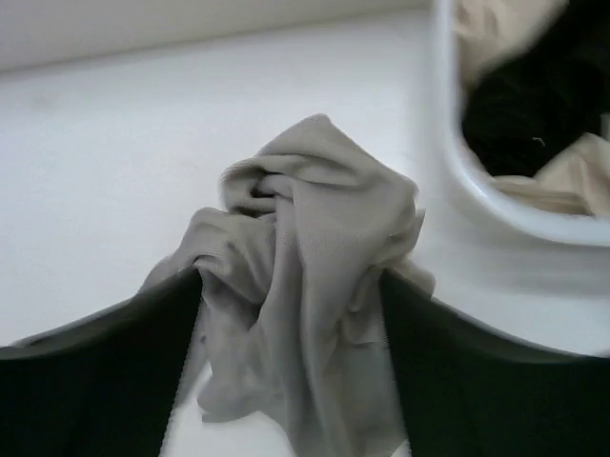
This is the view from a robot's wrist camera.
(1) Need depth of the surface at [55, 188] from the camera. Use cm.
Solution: ~50.3 cm.
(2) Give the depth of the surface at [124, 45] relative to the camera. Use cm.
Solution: ~49.9 cm.
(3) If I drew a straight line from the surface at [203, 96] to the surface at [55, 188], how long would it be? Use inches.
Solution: ~9.4 in.
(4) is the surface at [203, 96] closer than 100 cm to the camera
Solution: Yep.
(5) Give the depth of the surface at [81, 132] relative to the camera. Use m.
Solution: ~0.509 m.
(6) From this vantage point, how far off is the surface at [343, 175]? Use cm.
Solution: ~14.6 cm.
